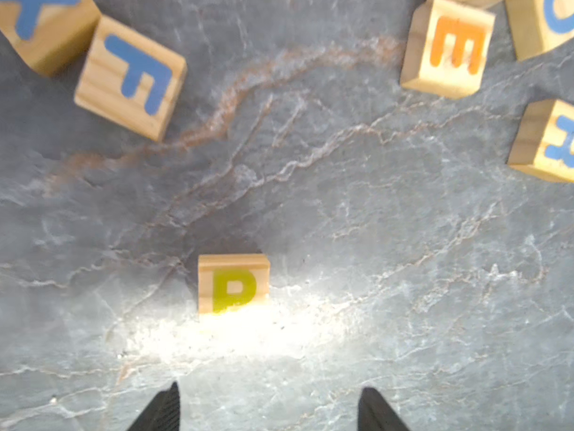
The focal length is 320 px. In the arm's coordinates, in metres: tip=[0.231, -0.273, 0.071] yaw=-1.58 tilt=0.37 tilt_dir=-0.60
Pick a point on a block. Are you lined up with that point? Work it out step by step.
Block: at (553, 4)
Spot straight below the gripper: (232, 322)
Gap right in the picture ≈ 0.138 m
Gap up in the picture ≈ 0.133 m
Picture right, in the arm's axes = (cos(yaw), sin(yaw)) = (cos(-1.58), sin(-1.58)) = (-0.009, -1.000)
Picture up, in the arm's axes = (-sin(yaw), cos(yaw)) = (1.000, -0.009)
Move = gap right · picture right + gap up · picture up = 0.138 · (-0.009, -1.000) + 0.133 · (1.000, -0.009) = (0.132, -0.139) m
Goal = tip + move = (0.231, -0.273) + (0.132, -0.139) = (0.363, -0.412) m
Distance to move = √(0.132² + (-0.139)²) = 0.192 m
Lined up (within 0.02 m)? 0.192 ≥ 0.02, so no
